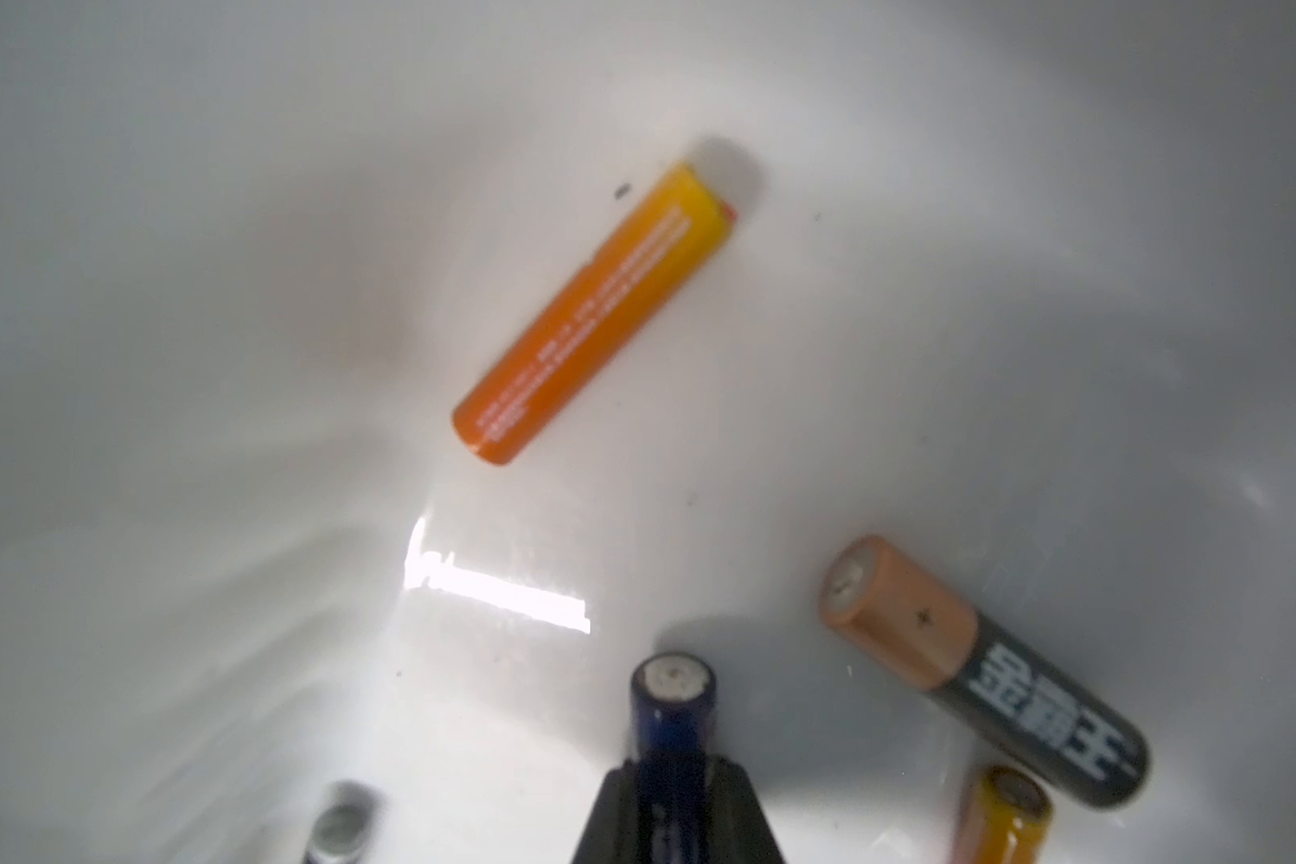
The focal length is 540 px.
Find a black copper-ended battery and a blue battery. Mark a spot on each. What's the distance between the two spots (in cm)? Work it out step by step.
Black copper-ended battery: at (887, 605), depth ~ 7.2 cm
Blue battery: at (673, 678), depth ~ 8.5 cm
Gap across the image ~ 3.1 cm
Depth gap = 8.5 - 7.2 = 1.3 cm
Total distance = sqrt(gap across the image**2 + depth gap**2) = sqrt(3.1**2 + 1.3**2) = 3.4 cm
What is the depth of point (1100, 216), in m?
0.07
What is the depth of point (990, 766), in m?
0.09
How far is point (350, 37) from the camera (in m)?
0.07
